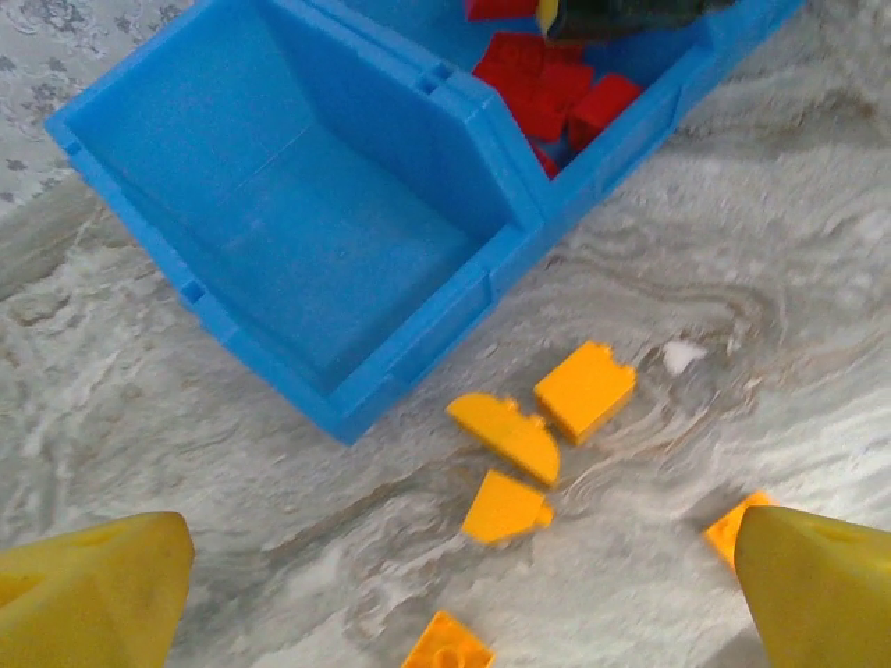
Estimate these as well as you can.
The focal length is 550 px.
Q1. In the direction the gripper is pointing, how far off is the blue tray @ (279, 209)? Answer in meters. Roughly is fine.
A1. 0.32

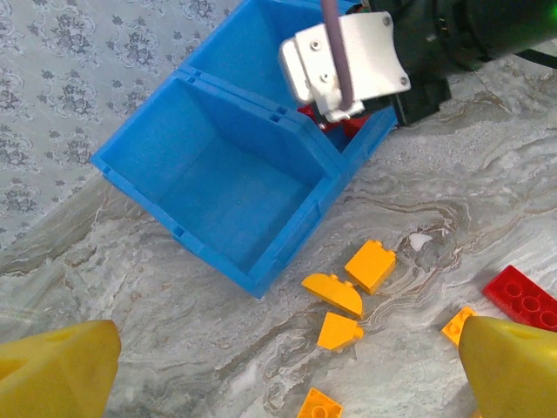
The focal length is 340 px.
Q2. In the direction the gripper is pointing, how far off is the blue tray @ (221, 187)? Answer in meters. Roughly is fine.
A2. 0.35

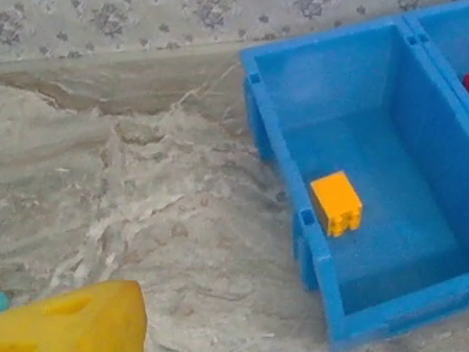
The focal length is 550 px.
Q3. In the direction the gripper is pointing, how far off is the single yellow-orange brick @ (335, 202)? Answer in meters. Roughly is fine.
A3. 0.32

